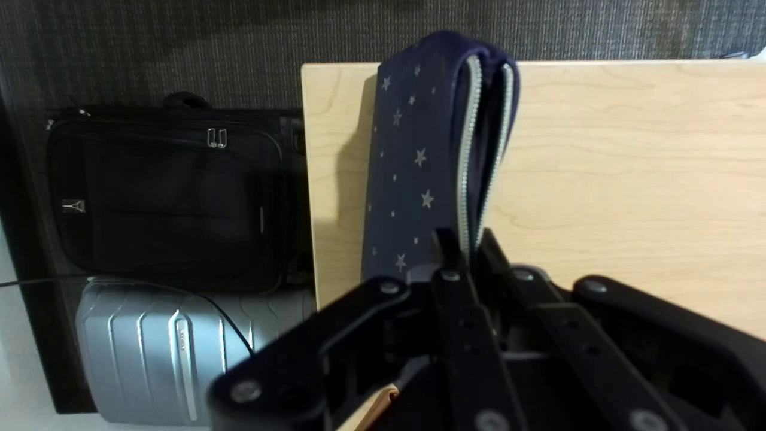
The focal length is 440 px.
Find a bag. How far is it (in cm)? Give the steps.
Position in the image: (171, 187)
Opposite edges: (49, 181), (296, 197)
Size in the image = sqrt((296 - 49)^2 + (197 - 181)^2) = 248 px
Physical size: about 46.2 cm
Depth = focal length * physical size / size in the image = 440 * 46.2 / 248 = 82.0 cm
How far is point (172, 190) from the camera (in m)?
0.810
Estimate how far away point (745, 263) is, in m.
0.319
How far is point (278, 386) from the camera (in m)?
0.086
